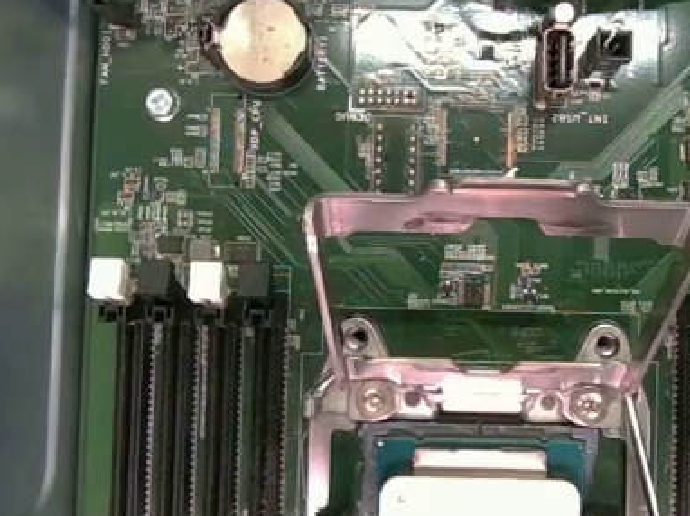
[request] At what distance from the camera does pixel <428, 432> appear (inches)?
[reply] 6.2 in.
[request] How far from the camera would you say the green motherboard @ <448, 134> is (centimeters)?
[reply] 16.1 cm.
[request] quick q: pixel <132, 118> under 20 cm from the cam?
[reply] Yes.
